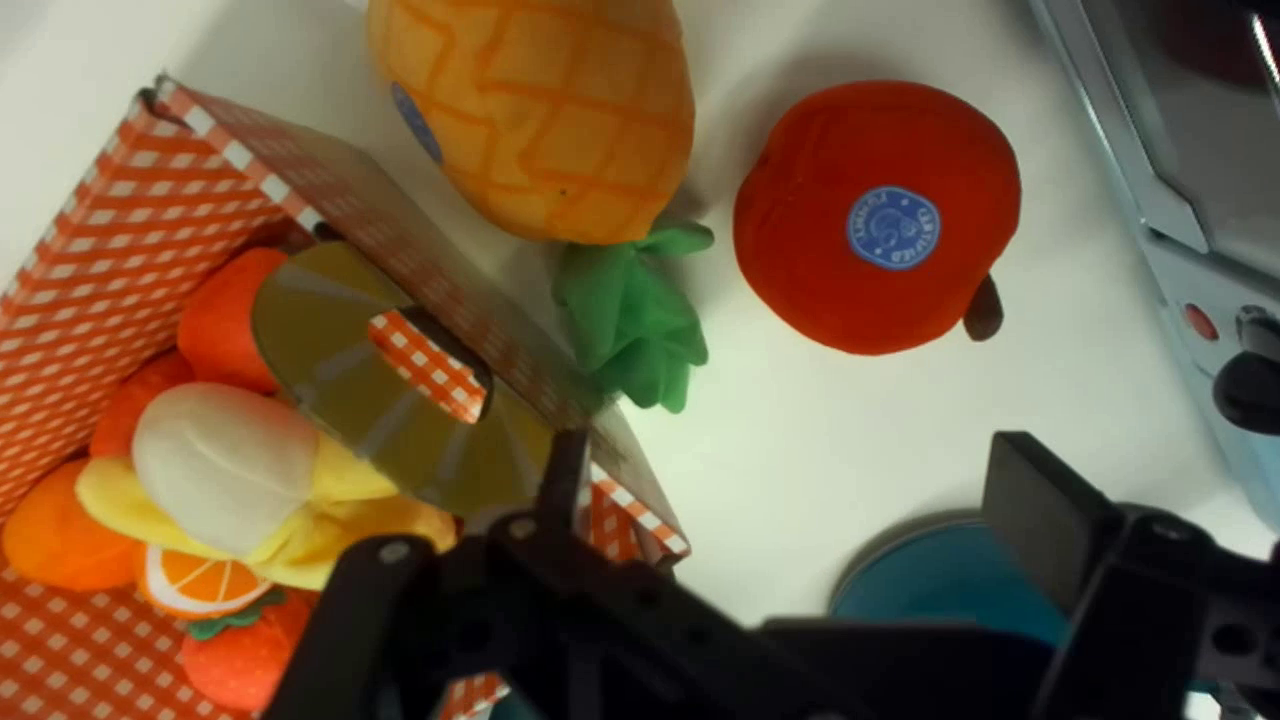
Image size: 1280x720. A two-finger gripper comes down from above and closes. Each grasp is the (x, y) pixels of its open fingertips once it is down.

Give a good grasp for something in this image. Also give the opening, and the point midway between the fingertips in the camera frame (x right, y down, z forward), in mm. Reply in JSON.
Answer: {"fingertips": [[749, 306], [997, 98]], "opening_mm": 90, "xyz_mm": [66, -46, 219]}

